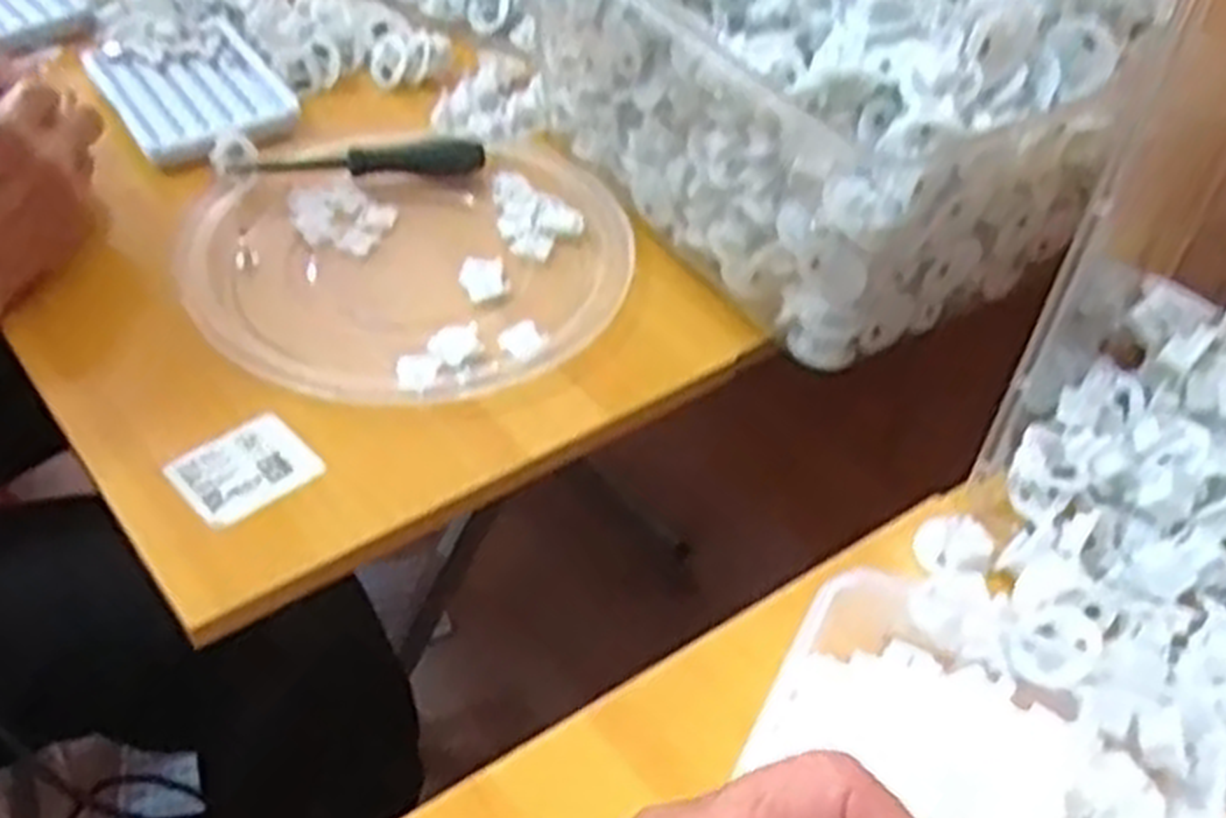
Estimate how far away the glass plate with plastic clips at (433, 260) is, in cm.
62.1
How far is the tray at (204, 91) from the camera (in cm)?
71.4
